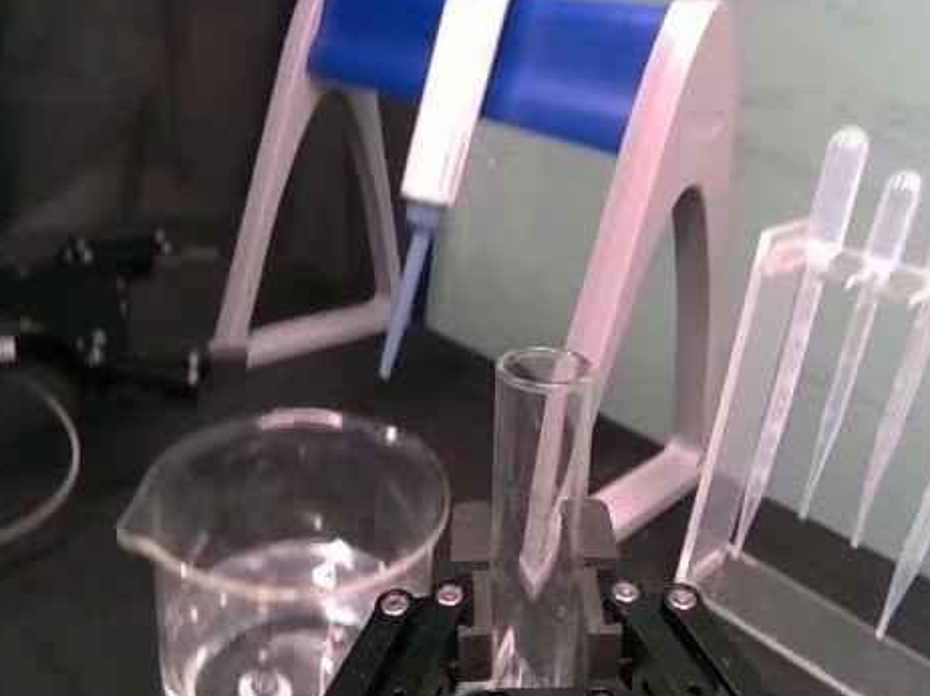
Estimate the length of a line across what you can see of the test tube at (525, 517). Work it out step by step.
True size ≈ 1.6 cm
Edge pixels: (492, 516), (581, 519)
Apparent size = √((581 - 492)² + (519 - 516)²) = 89 px
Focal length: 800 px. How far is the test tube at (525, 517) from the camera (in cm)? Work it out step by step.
Distance = focal length × true size / apparent size = 800 × 1.6 / 89 = 14.4 cm
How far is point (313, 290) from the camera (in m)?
0.71
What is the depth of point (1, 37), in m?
0.70
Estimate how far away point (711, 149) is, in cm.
36.1
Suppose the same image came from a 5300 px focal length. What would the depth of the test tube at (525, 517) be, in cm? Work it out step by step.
Distance = focal length × true size / apparent size = 5300 × 1.6 / 89 = 95.3 cm
